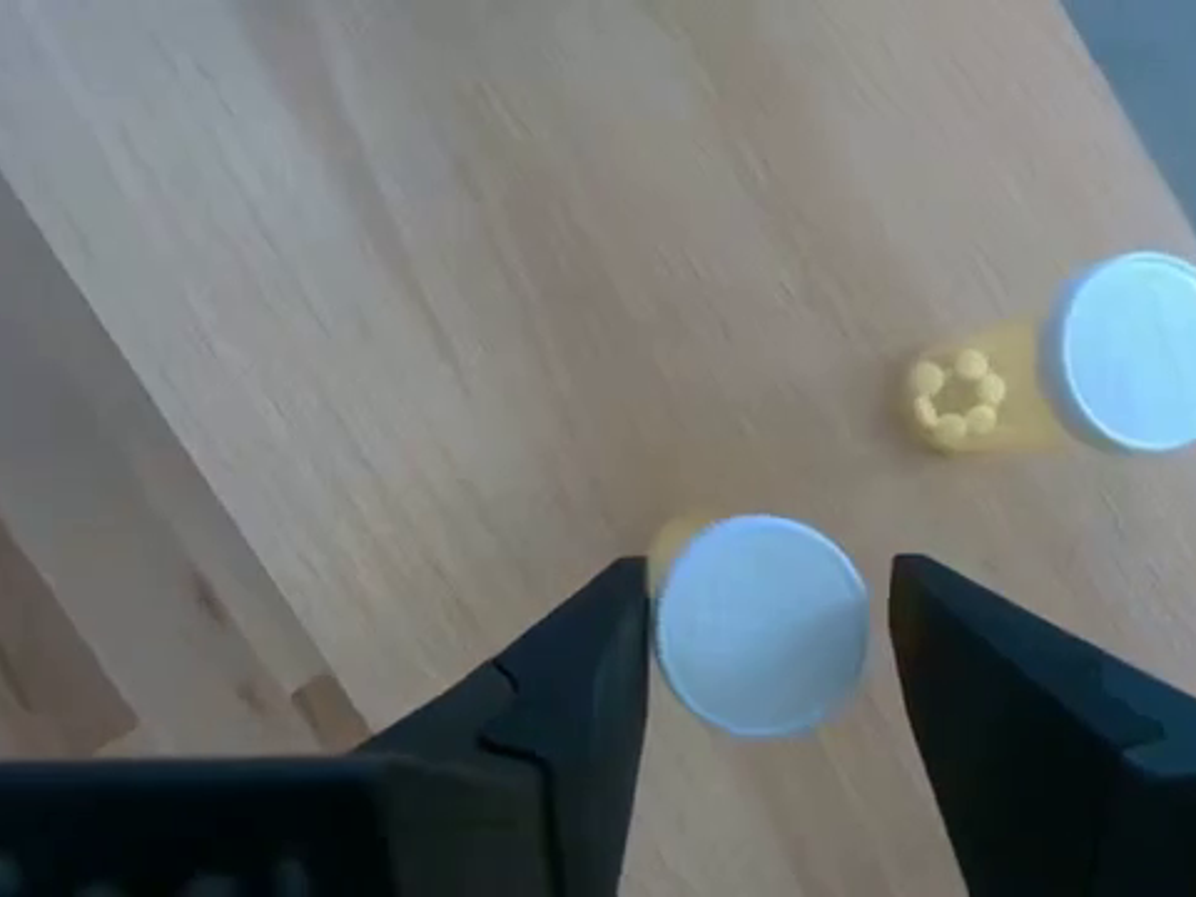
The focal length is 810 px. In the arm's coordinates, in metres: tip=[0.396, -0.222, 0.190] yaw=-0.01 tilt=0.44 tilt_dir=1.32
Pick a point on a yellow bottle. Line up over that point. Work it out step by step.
Yellow bottle: pixel (758, 624)
Going straight down, the gripper lands at: (783, 588)
Error right in the image ≈ -0.006 m
Error up in the image ≈ -0.003 m
Image right, in the arm's axes = (cos(yaw), sin(yaw)) = (cos(-0.01), sin(-0.01)) = (1.000, -0.010)
Image up, in the arm's axes = (-sin(yaw), cos(yaw)) = (0.010, 1.000)
Move = error right * image right + error up * image up = -0.006 * (1.000, -0.010) + (-0.003) * (0.010, 1.000) = (-0.006, -0.003) m
Goal = tip + move = (0.396, -0.222) + (-0.006, -0.003) = (0.390, -0.225) m
Length of the move = sqrt((-0.006)^2 + (-0.003)^2) = 0.007 m
Lined up to begin with (within 0.02 m)? 0.007 < 0.02, so yes
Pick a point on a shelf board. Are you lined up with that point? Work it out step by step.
Shelf board: pixel (342, 275)
Going straight down, the gripper lands at: (783, 588)
Error right in the image ≈ -0.074 m
Error up in the image ≈ 0.054 m
Image right, in the arm's axes = (cos(yaw), sin(yaw)) = (cos(-0.01), sin(-0.01)) = (1.000, -0.010)
Image up, in the arm's axes = (-sin(yaw), cos(yaw)) = (0.010, 1.000)
Move = error right * image right + error up * image up = -0.074 * (1.000, -0.010) + 0.054 * (0.010, 1.000) = (-0.073, 0.055) m
Goal = tip + move = (0.396, -0.222) + (-0.073, 0.055) = (0.323, -0.167) m
Length of the move = sqrt((-0.073)^2 + 0.055^2) = 0.091 m
Lined up (within 0.02 m)? 0.091 >= 0.02, so no
